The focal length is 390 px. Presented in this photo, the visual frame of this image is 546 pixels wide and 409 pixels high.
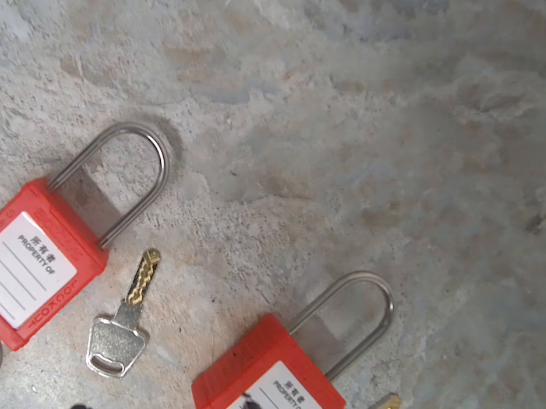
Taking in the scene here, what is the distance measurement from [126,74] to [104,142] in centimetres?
2.7

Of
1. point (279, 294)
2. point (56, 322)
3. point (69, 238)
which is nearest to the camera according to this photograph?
point (69, 238)

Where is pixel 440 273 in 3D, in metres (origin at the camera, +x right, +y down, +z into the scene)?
(0.067, 0.028, 0.196)

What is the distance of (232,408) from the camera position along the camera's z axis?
15.1cm

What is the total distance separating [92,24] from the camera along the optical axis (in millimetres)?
132

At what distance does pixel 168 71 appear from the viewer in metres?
0.14

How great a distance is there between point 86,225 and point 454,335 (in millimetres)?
166

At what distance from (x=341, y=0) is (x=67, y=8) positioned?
10.3cm

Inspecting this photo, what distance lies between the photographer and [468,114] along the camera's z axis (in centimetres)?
18.8

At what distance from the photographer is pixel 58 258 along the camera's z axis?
12.1 centimetres

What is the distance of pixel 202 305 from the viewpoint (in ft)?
0.53

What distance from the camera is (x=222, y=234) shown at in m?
0.16

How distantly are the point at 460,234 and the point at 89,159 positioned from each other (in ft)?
0.52

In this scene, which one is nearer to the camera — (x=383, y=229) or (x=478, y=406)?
(x=383, y=229)

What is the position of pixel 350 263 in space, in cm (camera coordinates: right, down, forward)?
(2.9, 2.3, 18.2)

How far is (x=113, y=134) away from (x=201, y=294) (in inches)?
2.81

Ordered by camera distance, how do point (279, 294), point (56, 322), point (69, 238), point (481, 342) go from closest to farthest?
point (69, 238) → point (56, 322) → point (279, 294) → point (481, 342)

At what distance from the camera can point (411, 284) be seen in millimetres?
192

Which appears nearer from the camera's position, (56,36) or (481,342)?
(56,36)

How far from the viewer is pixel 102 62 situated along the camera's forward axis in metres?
0.14

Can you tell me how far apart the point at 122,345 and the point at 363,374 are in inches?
4.20

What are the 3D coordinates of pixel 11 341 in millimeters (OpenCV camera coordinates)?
(-90, 46, 118)

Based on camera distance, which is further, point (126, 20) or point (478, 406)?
point (478, 406)
